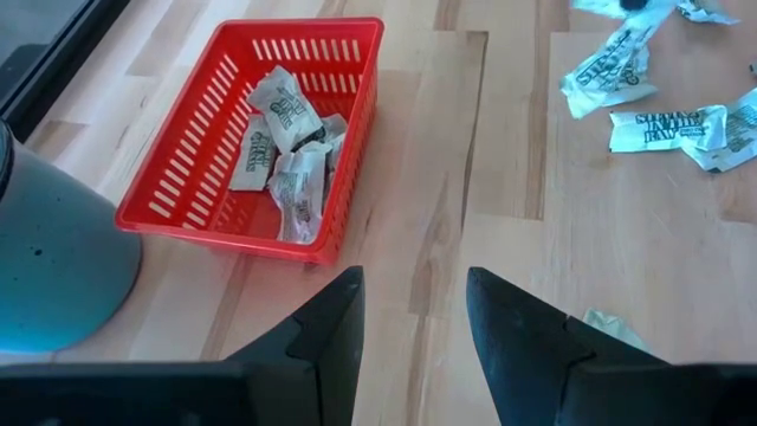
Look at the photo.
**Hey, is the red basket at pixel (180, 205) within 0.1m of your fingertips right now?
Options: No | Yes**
No

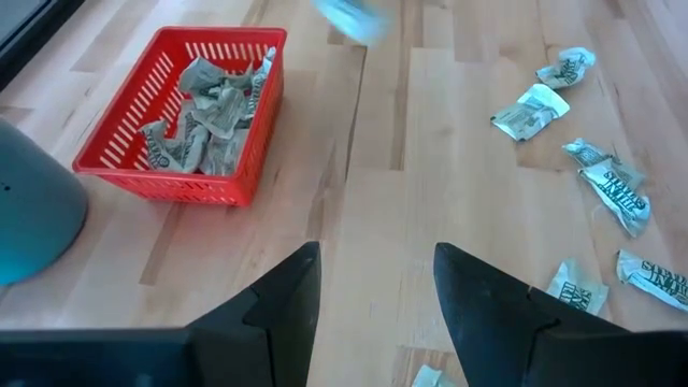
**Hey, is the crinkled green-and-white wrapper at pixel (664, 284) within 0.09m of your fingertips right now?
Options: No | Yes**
No

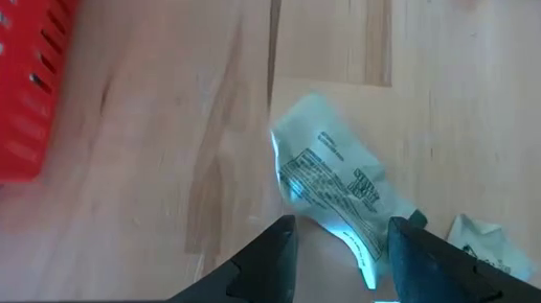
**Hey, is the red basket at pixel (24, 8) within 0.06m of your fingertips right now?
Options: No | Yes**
No

